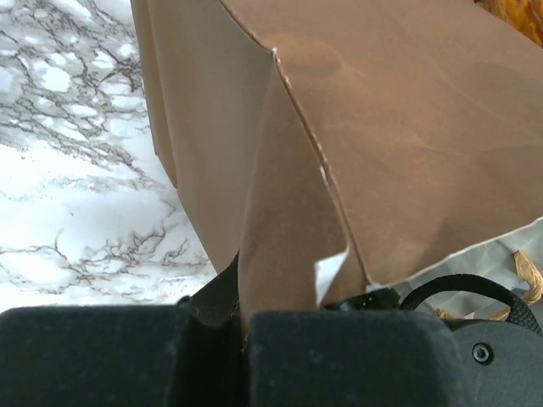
In this picture, how far from the camera is the surface at <120, 232>, in mm?
321 mm.

Please give distance of the surface at <26, 249> from the surface at <489, 365>. Measure in mm.
335 mm.

Is the gap between the camera and the surface at <524, 391> smaller than 57 mm?
No.

Length of the straight line joining the surface at <120, 232> and the surface at <524, 391>, in mm?
317 mm.

